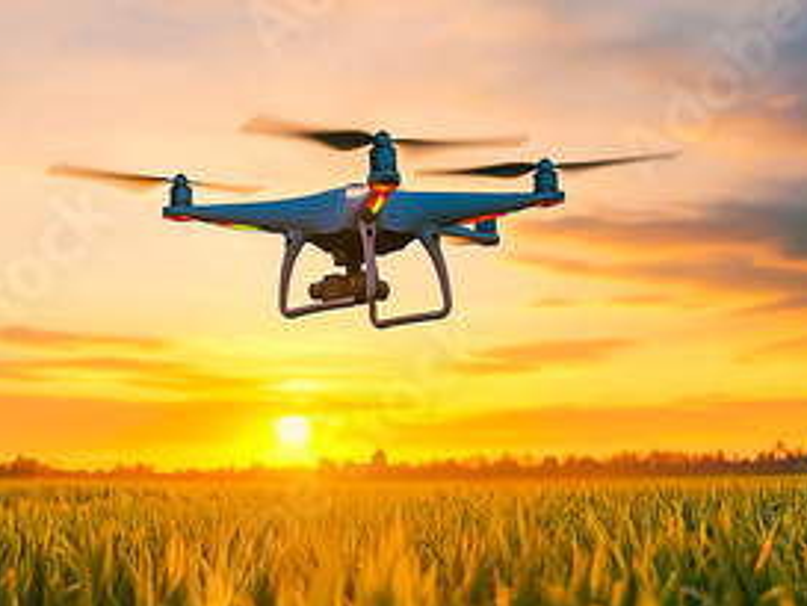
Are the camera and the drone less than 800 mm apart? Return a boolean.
False
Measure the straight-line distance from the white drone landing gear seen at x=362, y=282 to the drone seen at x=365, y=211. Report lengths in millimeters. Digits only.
81
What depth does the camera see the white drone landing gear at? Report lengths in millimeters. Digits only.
1076
